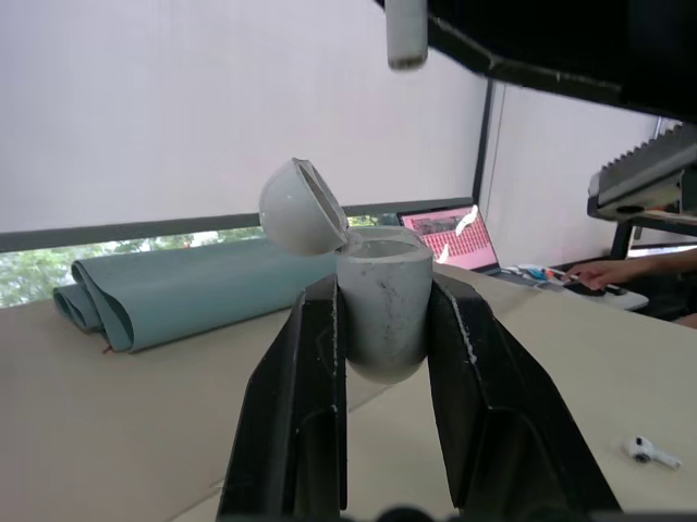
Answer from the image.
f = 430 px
Between the surface at (117, 214) and the surface at (303, 176), the one more in the foreground is the surface at (303, 176).
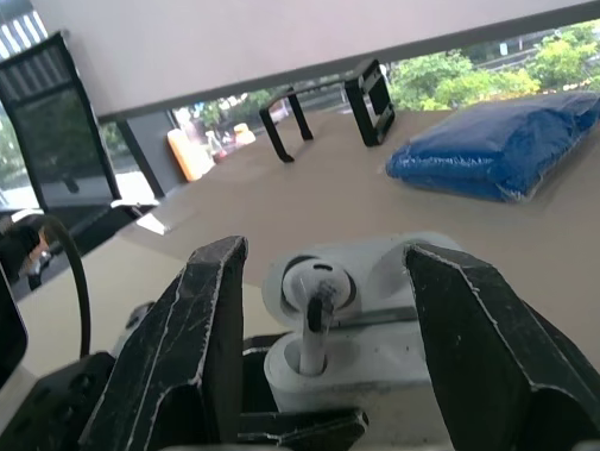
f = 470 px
Between the surface at (543, 132) and the surface at (399, 338), the one more in the foreground is the surface at (399, 338).
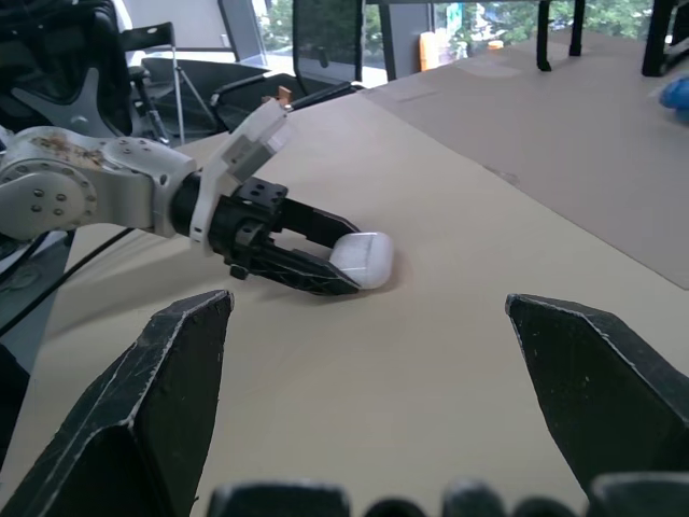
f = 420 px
Between the surface at (433, 158) and the surface at (4, 199), the one more in the foreground is the surface at (4, 199).
